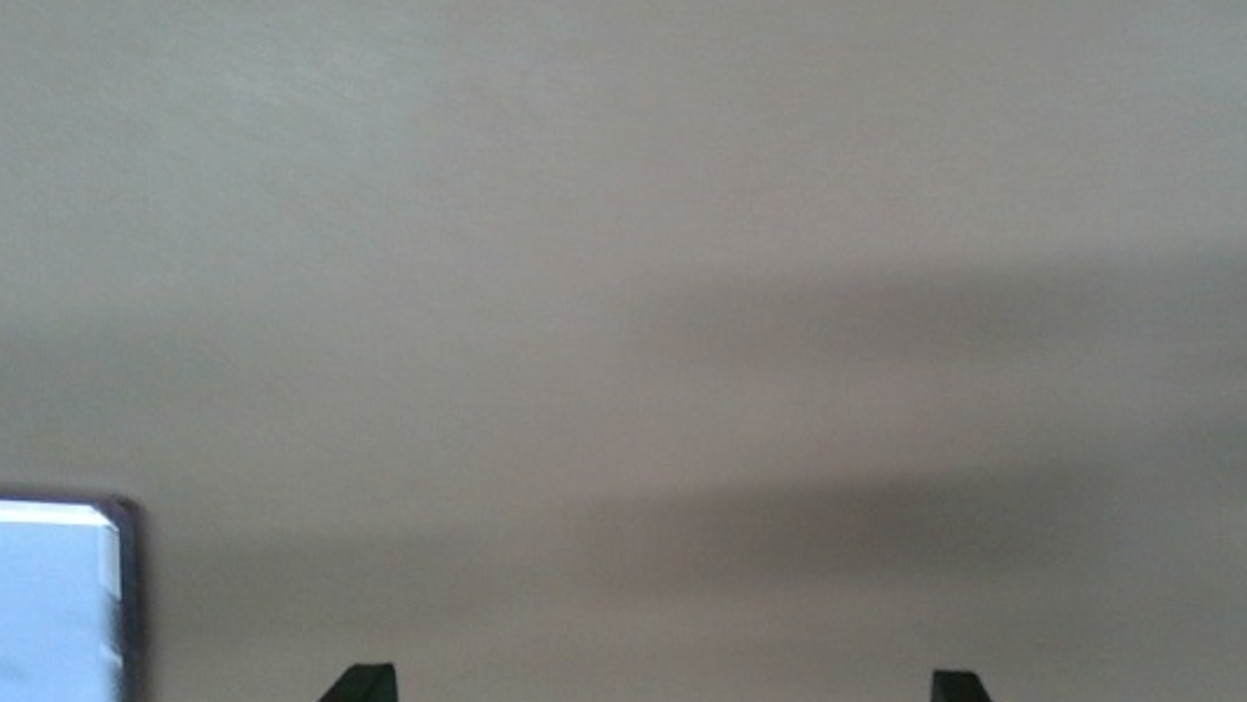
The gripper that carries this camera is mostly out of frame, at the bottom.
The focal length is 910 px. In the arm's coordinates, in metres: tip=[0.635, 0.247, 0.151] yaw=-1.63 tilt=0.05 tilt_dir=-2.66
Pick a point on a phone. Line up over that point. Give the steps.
Phone: at (57, 621)
Spot straight below the gripper: (687, 465)
Offset right in the image ≈ -0.221 m
Offset up in the image ≈ -0.050 m
Image right, in the arm's axes = (cos(yaw), sin(yaw)) = (cos(-1.63), sin(-1.63)) = (-0.059, -0.998)
Image up, in the arm's axes = (-sin(yaw), cos(yaw)) = (0.998, -0.059)
Move = offset right × image right + offset up × image up = -0.221 × (-0.059, -0.998) + (-0.050) × (0.998, -0.059) = (-0.037, 0.224) m
Goal = tip + move = (0.635, 0.247) + (-0.037, 0.224) = (0.598, 0.471) m
Distance to move = √((-0.037)² + 0.224²) = 0.227 m
Lined up before moving (within 0.02 m)? 0.227 ≥ 0.02, so no
